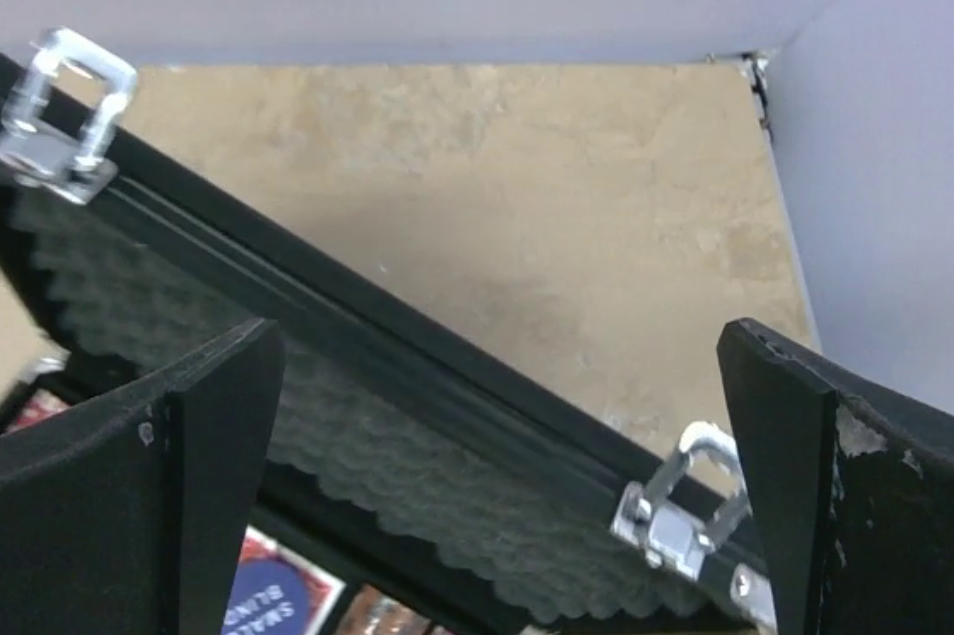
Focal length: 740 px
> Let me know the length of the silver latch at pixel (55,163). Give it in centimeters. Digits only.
4.0
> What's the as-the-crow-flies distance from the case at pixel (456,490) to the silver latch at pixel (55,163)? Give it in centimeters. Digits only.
17.7
